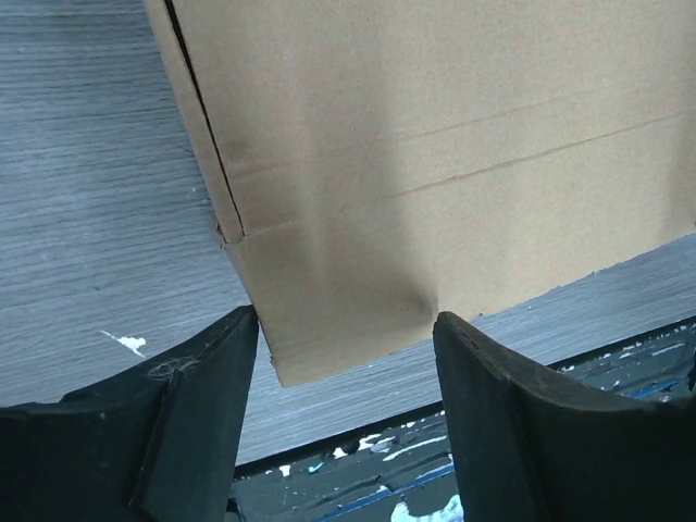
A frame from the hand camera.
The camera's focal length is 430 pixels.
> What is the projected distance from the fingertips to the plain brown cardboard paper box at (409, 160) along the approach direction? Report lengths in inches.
1 in
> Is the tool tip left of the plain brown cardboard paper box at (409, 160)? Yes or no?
yes
